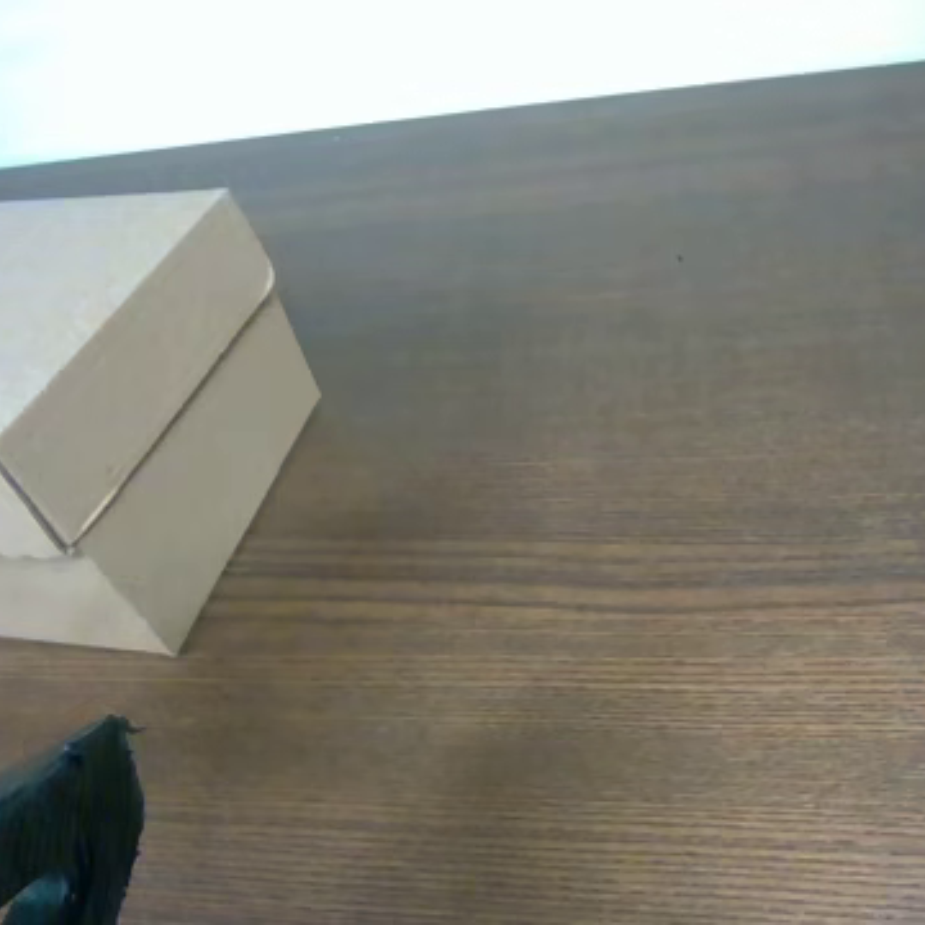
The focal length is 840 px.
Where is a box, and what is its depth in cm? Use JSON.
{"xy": [29, 389], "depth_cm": 22.3}
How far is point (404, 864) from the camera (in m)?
0.220
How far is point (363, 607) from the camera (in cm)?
28.3
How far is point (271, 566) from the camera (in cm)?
30.3
